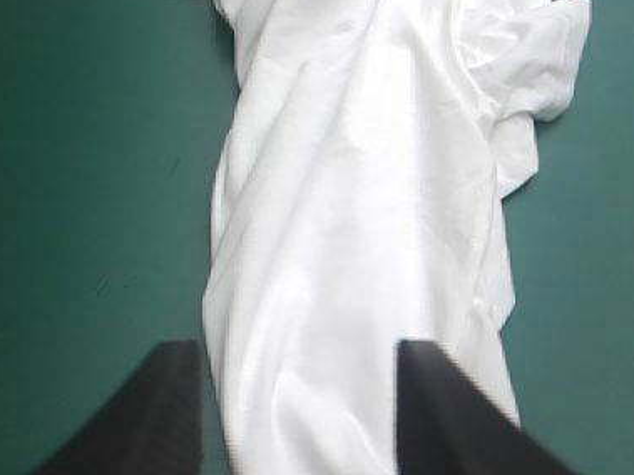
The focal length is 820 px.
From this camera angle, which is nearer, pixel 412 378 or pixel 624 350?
pixel 412 378

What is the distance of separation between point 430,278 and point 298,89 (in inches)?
5.10

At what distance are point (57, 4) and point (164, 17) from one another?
7.2cm

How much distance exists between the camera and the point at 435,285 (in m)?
0.438

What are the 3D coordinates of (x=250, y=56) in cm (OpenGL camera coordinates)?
(-4.1, 11.0, -49.5)

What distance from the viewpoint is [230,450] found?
39.4cm

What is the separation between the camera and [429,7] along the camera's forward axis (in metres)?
0.517

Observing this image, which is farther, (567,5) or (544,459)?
(567,5)

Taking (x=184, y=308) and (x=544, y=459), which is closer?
(x=544, y=459)

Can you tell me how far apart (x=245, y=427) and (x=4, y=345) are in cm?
13.5

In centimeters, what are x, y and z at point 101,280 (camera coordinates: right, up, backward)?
(-11.7, -2.3, -44.6)

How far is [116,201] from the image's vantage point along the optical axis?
0.470 metres

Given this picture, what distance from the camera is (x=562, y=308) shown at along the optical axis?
1.508 ft

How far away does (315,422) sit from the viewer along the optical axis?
40.2cm

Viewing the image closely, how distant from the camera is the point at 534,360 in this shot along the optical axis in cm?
44.4

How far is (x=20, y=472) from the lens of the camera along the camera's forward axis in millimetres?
397

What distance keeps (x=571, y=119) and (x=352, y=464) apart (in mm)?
262

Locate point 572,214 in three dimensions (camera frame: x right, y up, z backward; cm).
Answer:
(14.8, 1.4, -48.8)

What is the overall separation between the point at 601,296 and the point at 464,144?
111 millimetres

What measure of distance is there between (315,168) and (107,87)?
15.1cm

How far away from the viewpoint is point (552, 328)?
0.454 m
